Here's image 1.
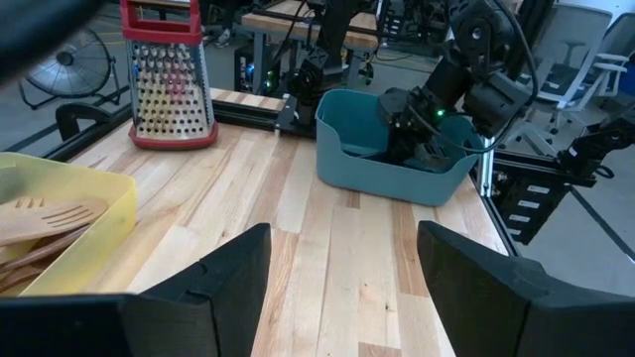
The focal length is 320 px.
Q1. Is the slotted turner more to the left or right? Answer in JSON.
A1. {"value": "left"}

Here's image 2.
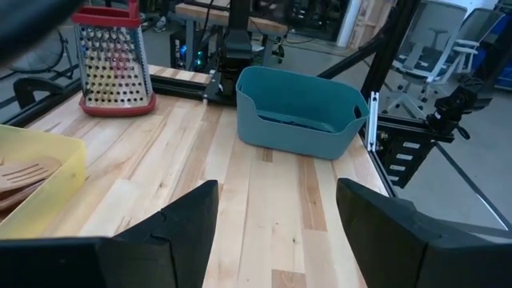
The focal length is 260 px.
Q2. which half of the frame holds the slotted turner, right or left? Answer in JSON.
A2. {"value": "left"}

